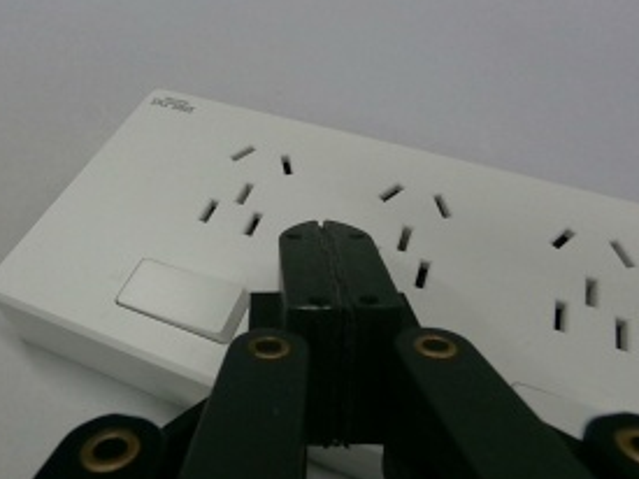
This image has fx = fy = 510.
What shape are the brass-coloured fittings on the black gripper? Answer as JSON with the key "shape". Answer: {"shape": "ring"}
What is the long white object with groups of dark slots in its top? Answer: A power strip
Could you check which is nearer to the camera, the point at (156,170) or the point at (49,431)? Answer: the point at (49,431)
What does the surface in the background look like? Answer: It is a plain, smooth, pale grey surface.
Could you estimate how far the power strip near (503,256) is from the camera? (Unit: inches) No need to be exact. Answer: 5 inches
